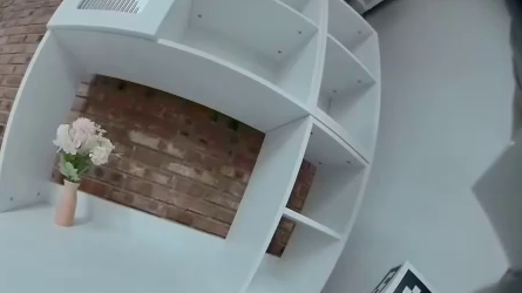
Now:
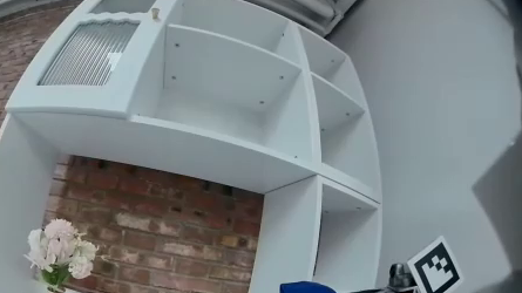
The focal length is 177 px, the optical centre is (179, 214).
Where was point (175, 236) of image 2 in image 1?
[180, 157]
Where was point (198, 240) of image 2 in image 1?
[200, 165]
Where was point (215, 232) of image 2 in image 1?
[215, 161]
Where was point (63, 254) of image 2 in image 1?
[86, 143]
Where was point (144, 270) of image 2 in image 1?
[148, 183]
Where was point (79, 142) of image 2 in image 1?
[106, 61]
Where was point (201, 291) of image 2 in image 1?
[194, 210]
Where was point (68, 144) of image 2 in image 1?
[95, 64]
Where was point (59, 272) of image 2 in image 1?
[79, 162]
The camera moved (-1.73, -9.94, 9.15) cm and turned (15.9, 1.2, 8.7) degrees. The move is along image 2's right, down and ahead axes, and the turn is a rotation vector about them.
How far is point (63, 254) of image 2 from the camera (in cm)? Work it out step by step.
Same point in image 1: (86, 143)
Lens distortion: too large to triangulate
Depth ≈ 29.5 cm
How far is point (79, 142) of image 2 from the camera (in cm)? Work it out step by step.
Same point in image 1: (106, 61)
Lens distortion: too large to triangulate
Depth ≈ 41.8 cm
